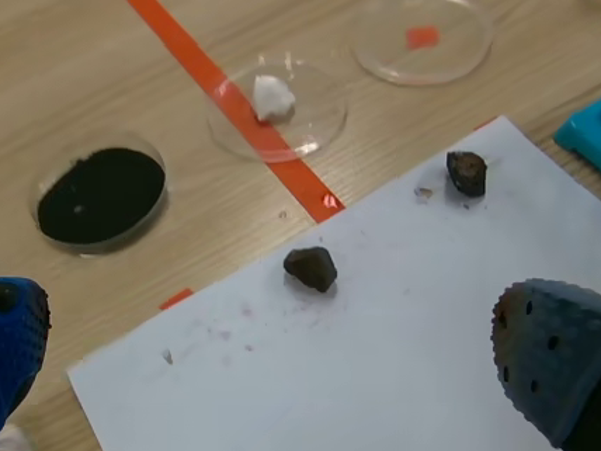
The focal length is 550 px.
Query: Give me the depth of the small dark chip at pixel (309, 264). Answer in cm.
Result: about 29.0 cm
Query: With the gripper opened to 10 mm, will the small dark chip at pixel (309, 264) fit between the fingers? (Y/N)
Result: N
